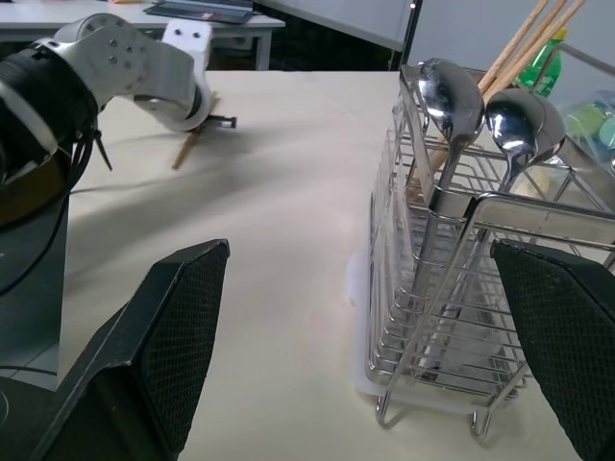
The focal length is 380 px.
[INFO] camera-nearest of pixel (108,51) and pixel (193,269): pixel (193,269)
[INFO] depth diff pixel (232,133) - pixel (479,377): 291 mm
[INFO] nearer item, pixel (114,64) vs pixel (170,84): pixel (114,64)
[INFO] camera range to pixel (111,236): 310 mm
